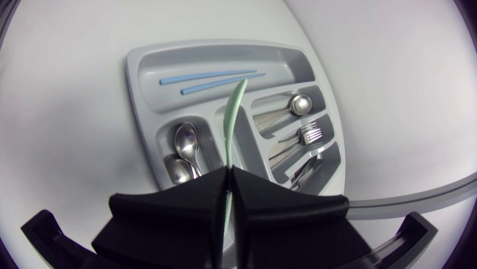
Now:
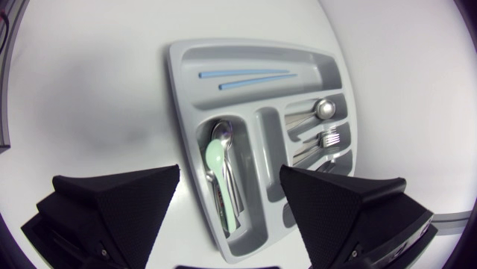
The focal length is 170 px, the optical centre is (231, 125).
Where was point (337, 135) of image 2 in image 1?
[318, 130]
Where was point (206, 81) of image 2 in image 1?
[167, 87]
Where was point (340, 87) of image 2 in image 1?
[313, 79]
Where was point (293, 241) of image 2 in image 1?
hidden
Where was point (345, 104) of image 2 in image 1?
[321, 96]
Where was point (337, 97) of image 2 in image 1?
[312, 90]
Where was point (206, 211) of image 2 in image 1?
hidden
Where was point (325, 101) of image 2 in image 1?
[299, 97]
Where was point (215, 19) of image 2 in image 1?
[175, 27]
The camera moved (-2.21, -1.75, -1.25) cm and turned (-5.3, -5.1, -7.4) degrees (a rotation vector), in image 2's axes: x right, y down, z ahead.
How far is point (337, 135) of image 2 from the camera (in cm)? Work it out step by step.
Match in image 1: (318, 130)
Lens distortion: too large to triangulate
Depth by eye ≈ 34.3 cm
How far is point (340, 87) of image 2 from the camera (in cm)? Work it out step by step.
Match in image 1: (313, 79)
Lens distortion: too large to triangulate
Depth by eye ≈ 31.6 cm
